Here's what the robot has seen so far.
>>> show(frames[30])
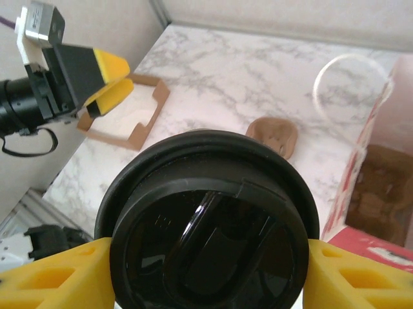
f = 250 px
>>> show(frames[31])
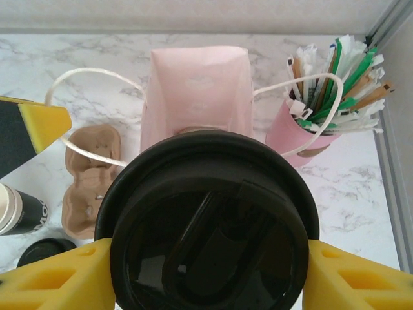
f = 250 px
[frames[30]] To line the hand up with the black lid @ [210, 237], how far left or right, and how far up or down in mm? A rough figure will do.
1 mm right, then 13 mm up
